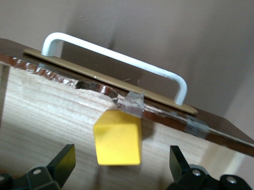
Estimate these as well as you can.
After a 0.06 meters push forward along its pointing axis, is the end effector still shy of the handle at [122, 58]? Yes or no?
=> No.
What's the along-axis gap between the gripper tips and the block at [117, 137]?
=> Roughly 8 millimeters.
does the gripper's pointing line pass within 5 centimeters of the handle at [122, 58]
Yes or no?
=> No.
